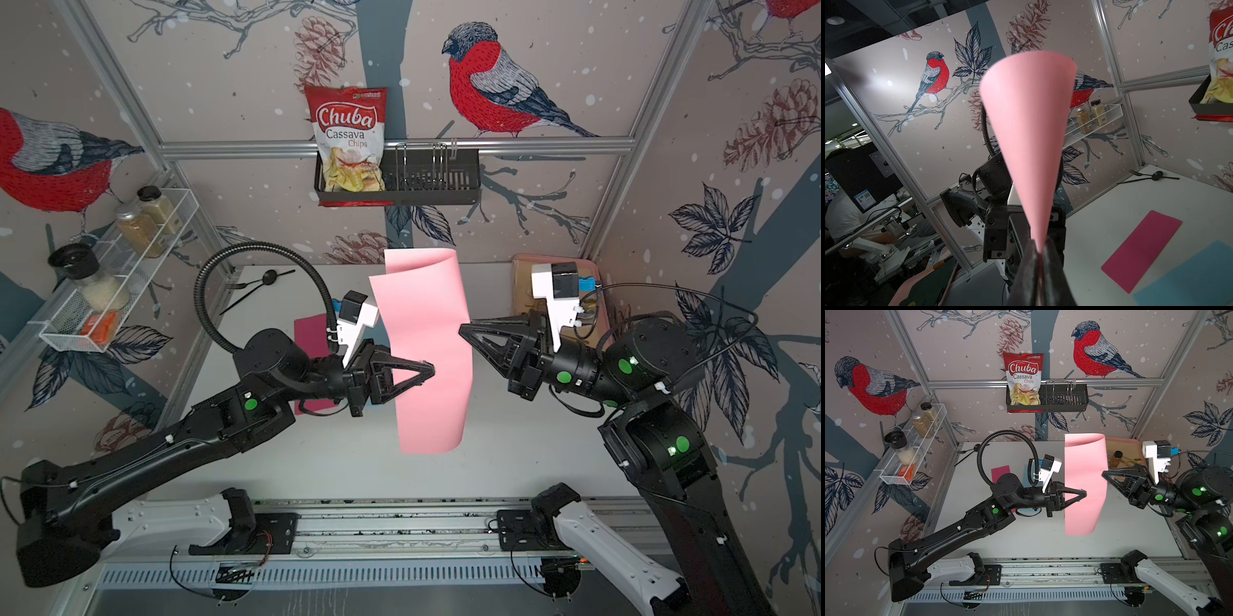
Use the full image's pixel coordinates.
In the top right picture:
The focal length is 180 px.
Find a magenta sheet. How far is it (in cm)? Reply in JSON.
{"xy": [1144, 246], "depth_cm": 59.5}
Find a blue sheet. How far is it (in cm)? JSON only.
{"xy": [1203, 277], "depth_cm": 46.4}
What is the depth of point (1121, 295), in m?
0.508
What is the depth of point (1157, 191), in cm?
76.6
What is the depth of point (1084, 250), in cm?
68.1
